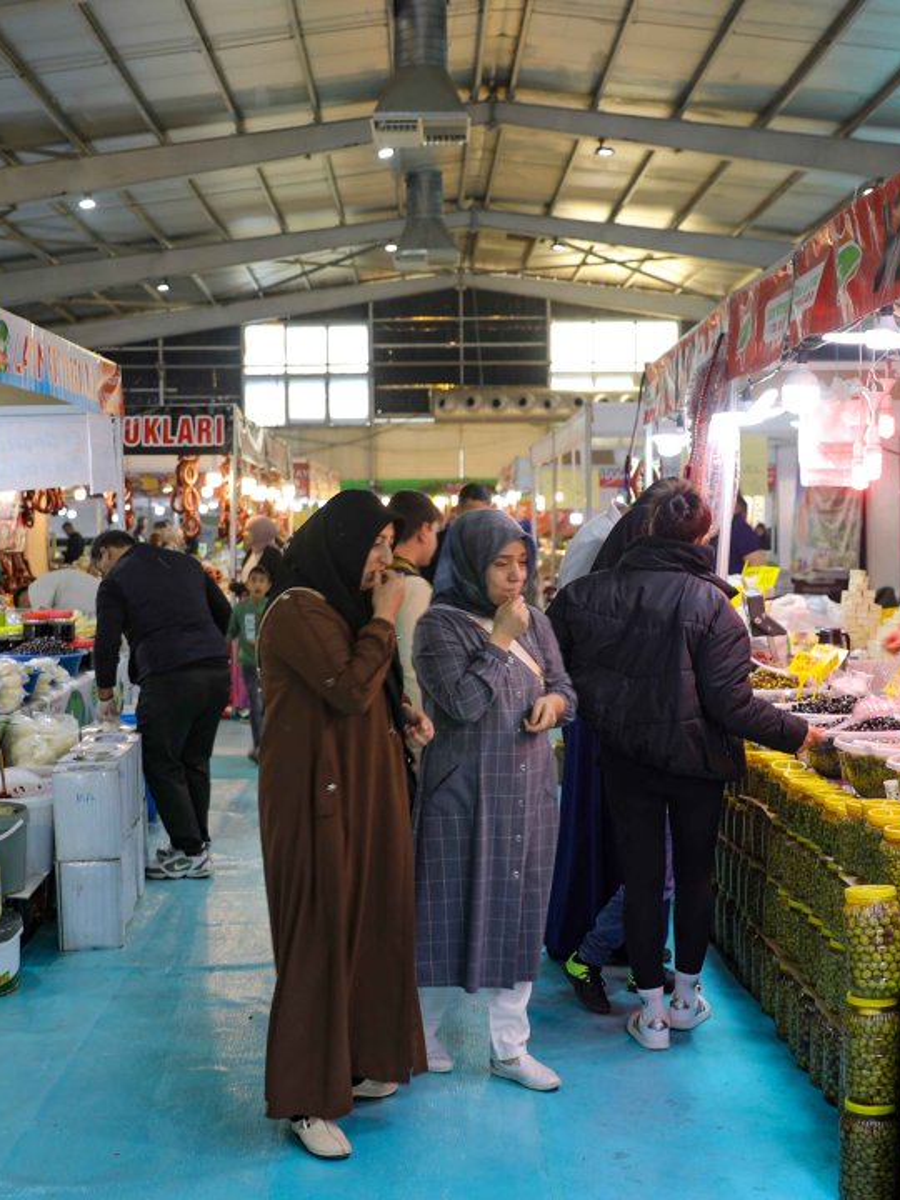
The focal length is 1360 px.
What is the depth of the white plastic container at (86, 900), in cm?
540.2
